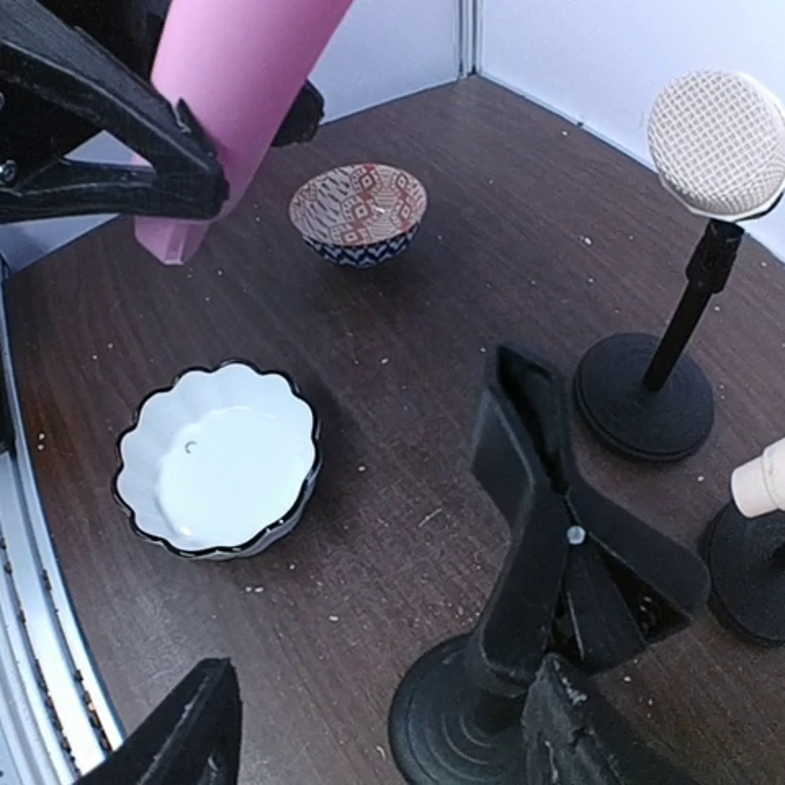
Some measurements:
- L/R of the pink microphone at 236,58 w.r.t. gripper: Left
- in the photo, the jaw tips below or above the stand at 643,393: Below
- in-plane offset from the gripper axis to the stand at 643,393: 0.191 m right, 0.063 m down
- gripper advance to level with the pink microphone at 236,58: 0.042 m
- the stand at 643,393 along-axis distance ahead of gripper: 0.273 m
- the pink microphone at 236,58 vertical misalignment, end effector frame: 0.107 m up
